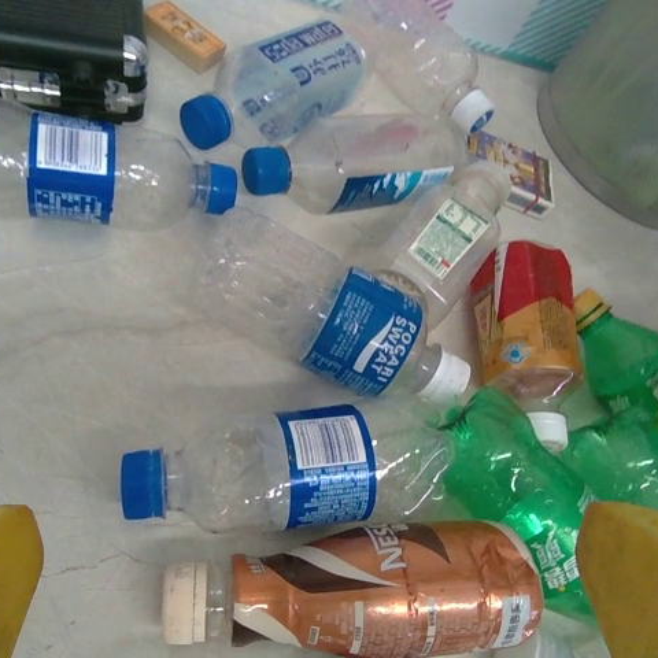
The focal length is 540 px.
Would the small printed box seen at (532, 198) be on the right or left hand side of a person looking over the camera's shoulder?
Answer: Right
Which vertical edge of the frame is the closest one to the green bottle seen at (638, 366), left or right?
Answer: Right
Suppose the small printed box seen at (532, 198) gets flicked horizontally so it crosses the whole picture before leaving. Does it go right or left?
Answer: Left
